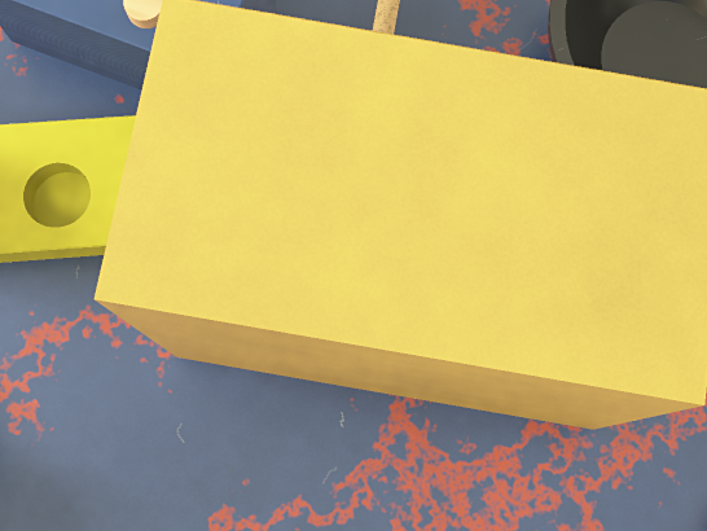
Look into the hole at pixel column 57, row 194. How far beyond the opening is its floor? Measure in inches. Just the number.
0.4
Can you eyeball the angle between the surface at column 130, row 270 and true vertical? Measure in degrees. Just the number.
90
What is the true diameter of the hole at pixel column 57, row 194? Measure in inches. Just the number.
0.8
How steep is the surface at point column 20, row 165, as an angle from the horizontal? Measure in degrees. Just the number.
0
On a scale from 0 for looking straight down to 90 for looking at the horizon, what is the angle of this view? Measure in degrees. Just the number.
11
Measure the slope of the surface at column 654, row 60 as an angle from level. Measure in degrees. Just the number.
0
